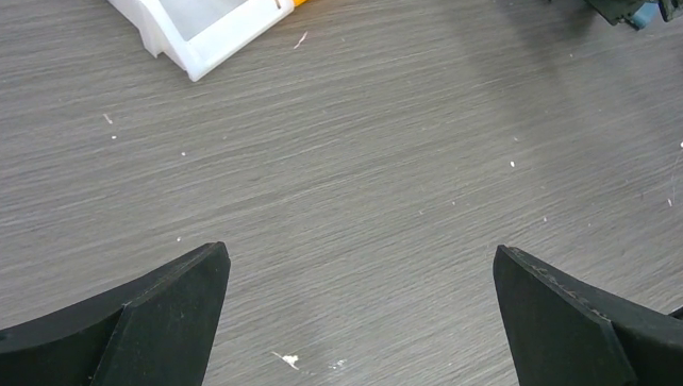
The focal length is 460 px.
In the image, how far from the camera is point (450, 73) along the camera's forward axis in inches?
18.52

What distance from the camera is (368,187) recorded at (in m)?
0.410

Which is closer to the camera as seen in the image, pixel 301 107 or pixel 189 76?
pixel 189 76

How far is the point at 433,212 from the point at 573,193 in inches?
6.14

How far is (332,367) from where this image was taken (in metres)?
0.355

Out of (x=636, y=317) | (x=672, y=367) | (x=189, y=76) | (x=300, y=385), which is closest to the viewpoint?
(x=672, y=367)

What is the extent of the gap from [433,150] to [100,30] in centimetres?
31.7

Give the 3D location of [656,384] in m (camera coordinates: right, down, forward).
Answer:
(0.046, 0.028, 0.064)

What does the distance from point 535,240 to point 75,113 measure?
0.417m

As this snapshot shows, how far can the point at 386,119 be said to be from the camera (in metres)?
0.438

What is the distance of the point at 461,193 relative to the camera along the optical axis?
1.397 ft

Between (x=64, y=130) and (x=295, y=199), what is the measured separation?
19.2cm

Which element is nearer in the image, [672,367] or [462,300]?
[672,367]

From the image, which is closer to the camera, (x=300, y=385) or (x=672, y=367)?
(x=672, y=367)

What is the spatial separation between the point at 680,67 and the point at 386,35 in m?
0.379

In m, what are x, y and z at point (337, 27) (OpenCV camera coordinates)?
(-0.003, -0.167, 0.464)

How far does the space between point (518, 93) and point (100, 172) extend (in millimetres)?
404

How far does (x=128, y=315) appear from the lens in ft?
0.295

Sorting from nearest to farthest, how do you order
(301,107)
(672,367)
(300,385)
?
(672,367) → (300,385) → (301,107)

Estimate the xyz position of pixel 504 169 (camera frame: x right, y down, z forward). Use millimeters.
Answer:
(161, -23, 444)

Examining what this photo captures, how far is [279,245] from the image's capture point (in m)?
0.379

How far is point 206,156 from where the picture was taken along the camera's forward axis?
393 mm

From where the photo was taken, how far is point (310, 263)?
378 mm
